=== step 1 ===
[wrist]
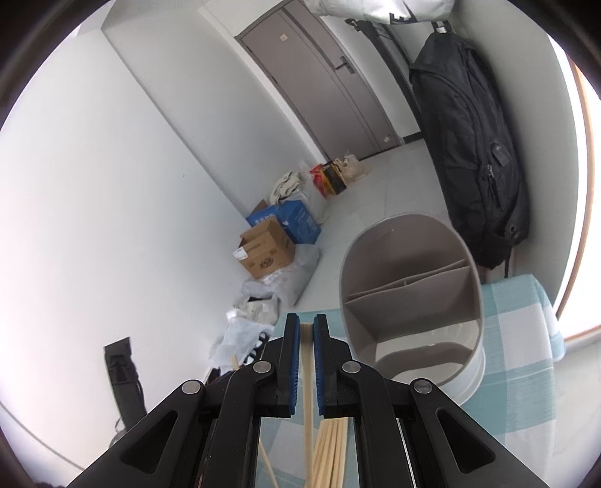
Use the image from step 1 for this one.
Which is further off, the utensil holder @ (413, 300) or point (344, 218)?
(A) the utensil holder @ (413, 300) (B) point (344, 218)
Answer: (B) point (344, 218)
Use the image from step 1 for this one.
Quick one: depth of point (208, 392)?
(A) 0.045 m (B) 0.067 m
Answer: (B) 0.067 m
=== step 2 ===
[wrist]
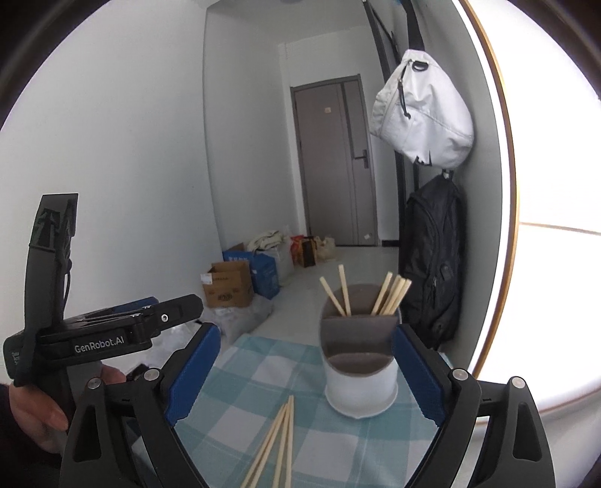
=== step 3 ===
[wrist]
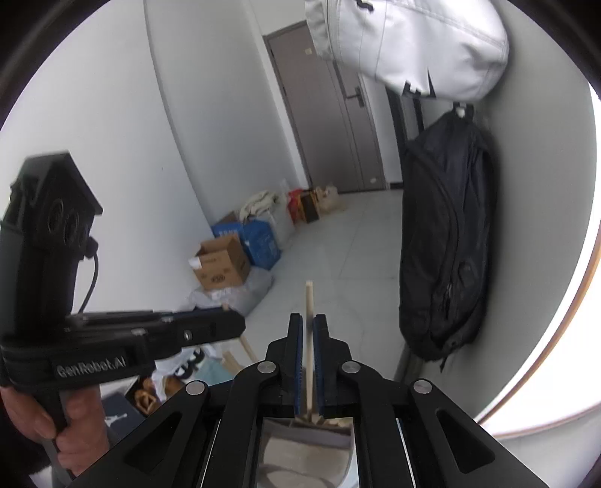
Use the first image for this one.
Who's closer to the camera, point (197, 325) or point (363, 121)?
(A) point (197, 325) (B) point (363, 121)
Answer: (A) point (197, 325)
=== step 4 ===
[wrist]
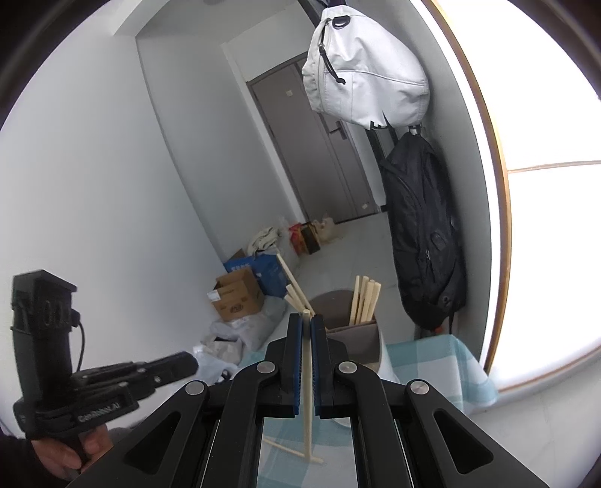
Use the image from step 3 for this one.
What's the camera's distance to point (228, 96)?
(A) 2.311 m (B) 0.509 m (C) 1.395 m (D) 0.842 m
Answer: (C) 1.395 m
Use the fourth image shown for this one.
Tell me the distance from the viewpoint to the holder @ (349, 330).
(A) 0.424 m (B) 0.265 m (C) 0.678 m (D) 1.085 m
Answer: (B) 0.265 m
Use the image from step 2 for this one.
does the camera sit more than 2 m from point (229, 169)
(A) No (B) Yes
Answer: (A) No
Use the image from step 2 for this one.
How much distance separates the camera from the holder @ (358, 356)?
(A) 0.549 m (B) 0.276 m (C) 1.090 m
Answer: (B) 0.276 m
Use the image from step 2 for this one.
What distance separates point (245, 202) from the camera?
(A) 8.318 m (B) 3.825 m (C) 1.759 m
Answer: (C) 1.759 m
